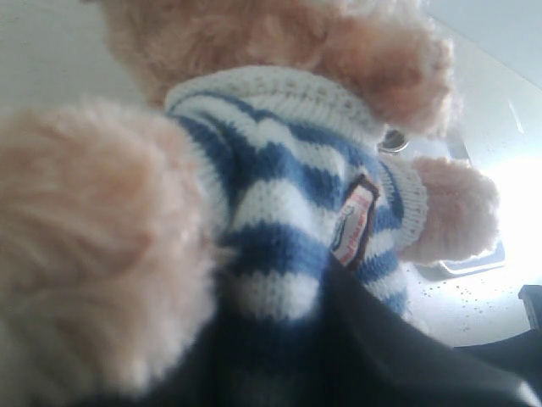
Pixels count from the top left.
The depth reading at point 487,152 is 66 cm.
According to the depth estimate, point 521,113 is 91 cm from the camera.
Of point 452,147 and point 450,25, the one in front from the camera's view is point 452,147.
